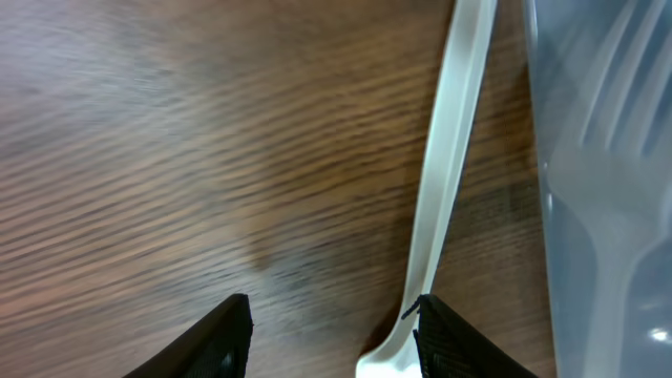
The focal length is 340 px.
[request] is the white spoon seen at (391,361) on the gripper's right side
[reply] Yes
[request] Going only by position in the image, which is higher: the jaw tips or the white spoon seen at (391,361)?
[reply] The jaw tips
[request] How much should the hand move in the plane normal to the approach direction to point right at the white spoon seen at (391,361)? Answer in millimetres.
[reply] 21 mm right, 36 mm down
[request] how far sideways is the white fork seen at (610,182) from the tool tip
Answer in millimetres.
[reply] 82 mm right
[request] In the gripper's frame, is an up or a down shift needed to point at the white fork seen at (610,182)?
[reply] Up
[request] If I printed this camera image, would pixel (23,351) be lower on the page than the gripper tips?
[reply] Yes
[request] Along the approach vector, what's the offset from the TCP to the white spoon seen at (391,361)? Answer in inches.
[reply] 0.4 in
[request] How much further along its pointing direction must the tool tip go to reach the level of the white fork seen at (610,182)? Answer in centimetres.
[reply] 2.0 cm
